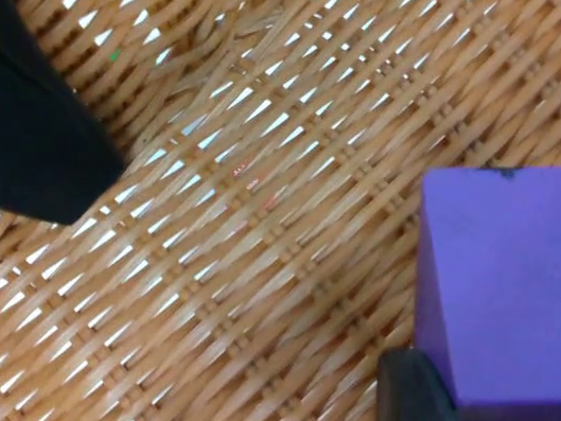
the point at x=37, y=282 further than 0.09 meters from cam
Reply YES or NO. YES
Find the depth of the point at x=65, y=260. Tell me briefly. Around 0.16 meters.
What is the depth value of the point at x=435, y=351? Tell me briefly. Its depth is about 0.12 meters.
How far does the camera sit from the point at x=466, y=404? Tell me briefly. The camera is 0.10 meters from the point at x=466, y=404.
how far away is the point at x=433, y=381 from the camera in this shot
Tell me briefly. 0.10 meters from the camera.
